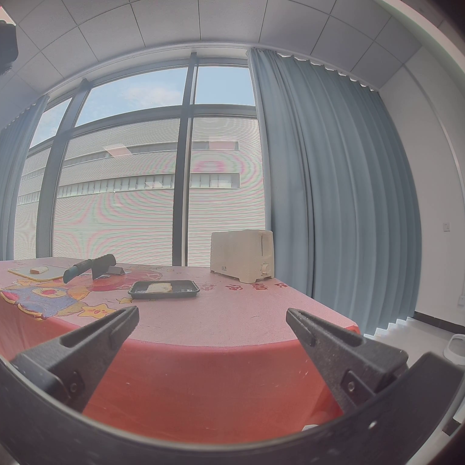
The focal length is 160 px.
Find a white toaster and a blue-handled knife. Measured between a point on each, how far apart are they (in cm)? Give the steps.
White toaster: pixel (242, 255), depth ≈ 47.5 cm
Blue-handled knife: pixel (81, 270), depth ≈ 32.5 cm
Difference across the image ≈ 42.3 cm
Depth difference = 47.5 - 32.5 = 15.0 cm
Distance = sqrt(difference across the image^2 + depth difference^2) = sqrt(42.3^2 + 15.0^2) = 44.9 cm
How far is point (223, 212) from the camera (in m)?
1.094
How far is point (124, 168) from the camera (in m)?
1.163
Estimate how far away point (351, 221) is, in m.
0.906
